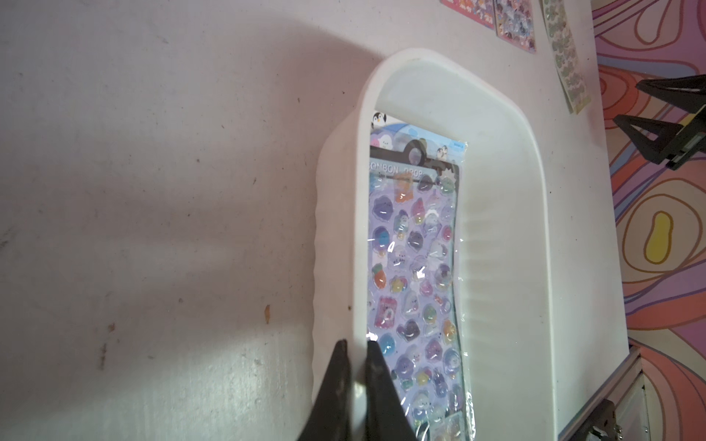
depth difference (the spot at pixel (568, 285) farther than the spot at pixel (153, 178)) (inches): 9.1
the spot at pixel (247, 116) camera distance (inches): 5.6
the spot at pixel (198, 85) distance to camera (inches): 5.1
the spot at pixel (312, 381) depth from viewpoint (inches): 6.0
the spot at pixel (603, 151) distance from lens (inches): 18.6
